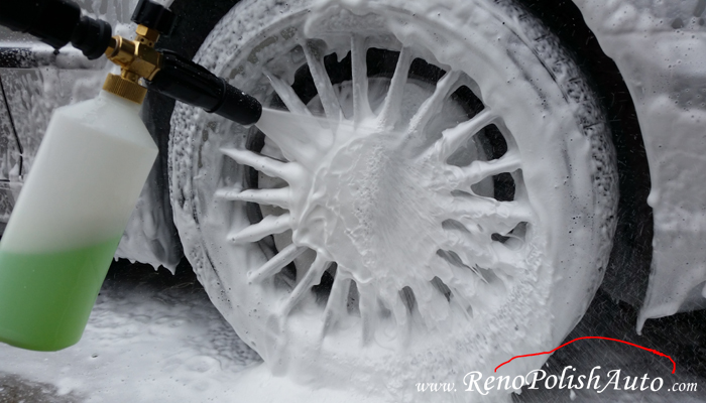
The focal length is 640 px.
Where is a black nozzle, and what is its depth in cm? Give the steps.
Pixel: (204, 90)
Endpoints: (159, 70), (259, 116)
Size in the image = √((259 - 159)² + (116 - 70)²) = 110 px
True size ≈ 11.1 cm
Depth = focal length × true size / size in the image = 640 × 11.1 / 110 = 64.6 cm
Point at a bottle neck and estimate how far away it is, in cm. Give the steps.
Pixel: (119, 101)
Endpoints: (99, 93), (140, 108)
Size in the image = √((140 - 99)² + (108 - 93)²) = 44 px
True size ≈ 4.3 cm
Depth = focal length × true size / size in the image = 640 × 4.3 / 44 = 62.5 cm
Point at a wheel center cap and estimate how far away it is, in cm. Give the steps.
Pixel: (371, 209)
Endpoints: (341, 124), (399, 287)
Size in the image = √((399 - 341)² + (287 - 124)²) = 173 px
True size ≈ 22.5 cm
Depth = focal length × true size / size in the image = 640 × 22.5 / 173 = 83.2 cm
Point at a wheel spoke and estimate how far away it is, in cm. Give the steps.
Pixel: (488, 216)
Endpoints: (448, 215), (533, 217)
Size in the image = √((533 - 448)² + (217 - 215)²) = 85 px
True size ≈ 10.4 cm
Depth = focal length × true size / size in the image = 640 × 10.4 / 85 = 78.3 cm
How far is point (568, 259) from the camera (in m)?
0.757
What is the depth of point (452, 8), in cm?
73.1
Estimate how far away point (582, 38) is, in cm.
74.3
